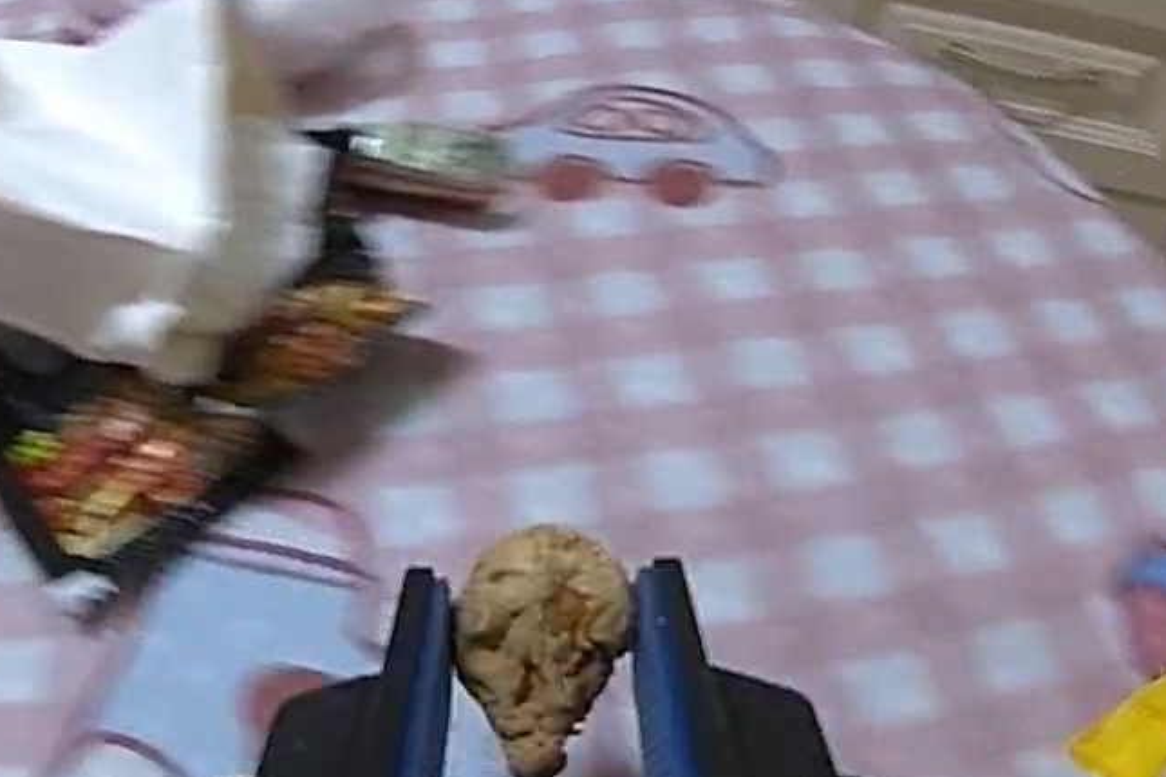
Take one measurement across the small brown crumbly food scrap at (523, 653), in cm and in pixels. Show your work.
Actual span ≈ 2.5 cm
Opposite edges: (488, 723), (586, 534)
Span in the image = √((586 − 488)² + (723 − 534)²) = 213 px
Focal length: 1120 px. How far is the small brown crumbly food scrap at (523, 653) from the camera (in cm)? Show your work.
Distance = focal length × actual span ÷ span in the image = 1120 × 2.5 ÷ 213 = 13.1 cm
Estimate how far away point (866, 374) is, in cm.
21.6
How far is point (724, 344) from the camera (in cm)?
22.2
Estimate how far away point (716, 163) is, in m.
0.262
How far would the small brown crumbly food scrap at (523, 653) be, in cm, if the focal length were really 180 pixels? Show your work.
Distance = focal length × actual span ÷ span in the image = 180 × 2.5 ÷ 213 = 2.1 cm
